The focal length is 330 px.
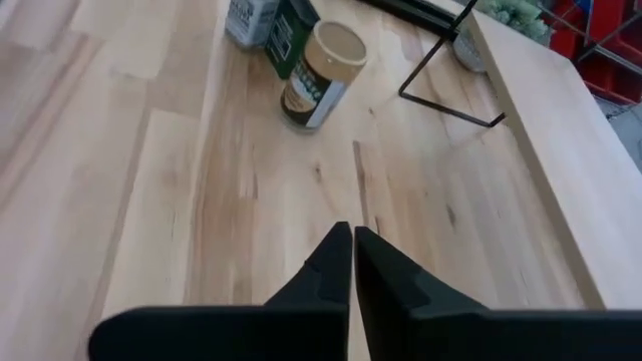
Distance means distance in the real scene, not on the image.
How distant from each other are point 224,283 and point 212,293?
12 mm

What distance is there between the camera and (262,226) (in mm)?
302

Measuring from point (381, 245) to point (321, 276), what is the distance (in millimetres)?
25

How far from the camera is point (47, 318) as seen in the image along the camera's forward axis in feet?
0.68

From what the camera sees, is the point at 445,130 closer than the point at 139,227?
No

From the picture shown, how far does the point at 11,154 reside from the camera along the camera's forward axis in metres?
0.24

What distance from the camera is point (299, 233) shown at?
1.034 feet

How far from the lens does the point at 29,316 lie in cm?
20.5

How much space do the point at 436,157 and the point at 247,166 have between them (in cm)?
27.9

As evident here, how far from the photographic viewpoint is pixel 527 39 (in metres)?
0.43

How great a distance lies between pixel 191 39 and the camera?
0.38 metres

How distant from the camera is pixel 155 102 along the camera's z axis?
316 millimetres

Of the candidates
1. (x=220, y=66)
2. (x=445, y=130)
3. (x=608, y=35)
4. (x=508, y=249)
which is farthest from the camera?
(x=608, y=35)

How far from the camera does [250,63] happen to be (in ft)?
1.30

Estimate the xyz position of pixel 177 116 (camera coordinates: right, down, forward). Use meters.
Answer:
(-0.142, -0.064, 0.318)

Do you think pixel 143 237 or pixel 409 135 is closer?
pixel 143 237

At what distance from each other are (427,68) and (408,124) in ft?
0.56

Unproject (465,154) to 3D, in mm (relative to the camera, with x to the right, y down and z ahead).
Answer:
(223, -42, 502)

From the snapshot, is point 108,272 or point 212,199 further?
point 212,199

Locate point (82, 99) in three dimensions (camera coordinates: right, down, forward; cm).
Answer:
(-21.3, -7.3, 28.6)

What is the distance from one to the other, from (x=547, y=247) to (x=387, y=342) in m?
0.52

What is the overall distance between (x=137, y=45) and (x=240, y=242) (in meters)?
0.24

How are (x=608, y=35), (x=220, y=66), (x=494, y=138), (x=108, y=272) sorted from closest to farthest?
(x=108, y=272) < (x=220, y=66) < (x=494, y=138) < (x=608, y=35)
